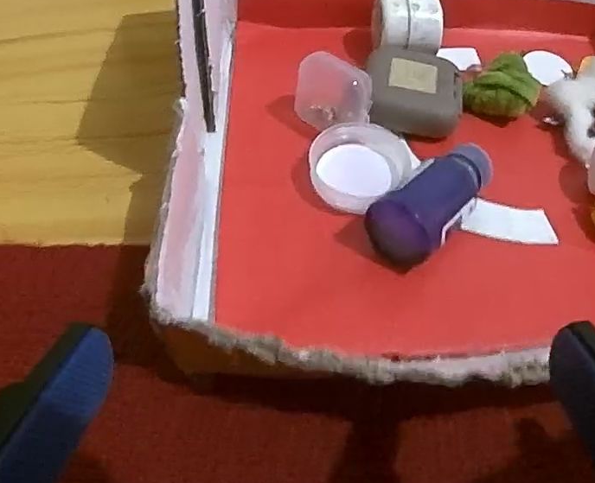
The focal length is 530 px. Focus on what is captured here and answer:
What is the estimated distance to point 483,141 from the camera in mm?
232

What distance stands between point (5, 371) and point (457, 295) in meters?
0.164

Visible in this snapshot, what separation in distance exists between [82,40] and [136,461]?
0.808ft

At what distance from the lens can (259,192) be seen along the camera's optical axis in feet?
0.692

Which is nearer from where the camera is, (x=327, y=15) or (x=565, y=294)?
(x=565, y=294)

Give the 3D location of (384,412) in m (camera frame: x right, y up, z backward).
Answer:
(0.027, -0.056, -0.164)

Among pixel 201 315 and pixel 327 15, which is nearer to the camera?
pixel 201 315

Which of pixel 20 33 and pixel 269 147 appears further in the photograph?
pixel 20 33

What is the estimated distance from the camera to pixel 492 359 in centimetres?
13.2

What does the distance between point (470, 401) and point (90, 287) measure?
0.141 metres

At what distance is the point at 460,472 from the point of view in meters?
0.151

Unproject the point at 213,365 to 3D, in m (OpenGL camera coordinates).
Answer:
(-0.025, -0.037, -0.153)

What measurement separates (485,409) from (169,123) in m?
0.187

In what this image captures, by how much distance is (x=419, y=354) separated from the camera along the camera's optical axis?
16.6cm

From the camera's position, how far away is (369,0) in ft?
0.868

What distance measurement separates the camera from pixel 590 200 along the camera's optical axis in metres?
0.212

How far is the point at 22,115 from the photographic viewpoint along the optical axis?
24.8 cm
